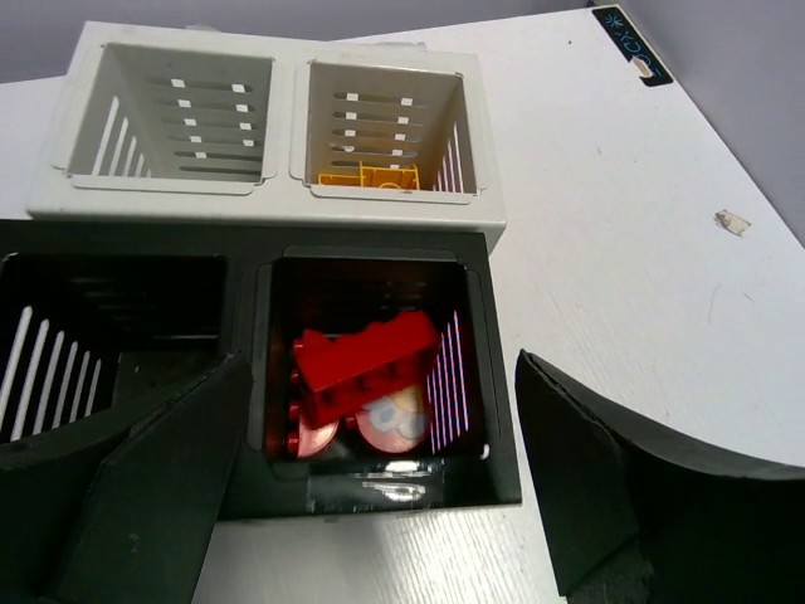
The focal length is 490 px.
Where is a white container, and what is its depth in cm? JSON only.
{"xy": [180, 125], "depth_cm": 26.5}
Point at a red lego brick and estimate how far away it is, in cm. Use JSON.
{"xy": [347, 371], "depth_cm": 21.5}
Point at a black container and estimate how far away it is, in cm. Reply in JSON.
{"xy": [160, 305], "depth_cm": 21.8}
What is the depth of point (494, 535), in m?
0.280
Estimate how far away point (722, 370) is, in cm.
34.7
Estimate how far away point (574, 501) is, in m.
0.101
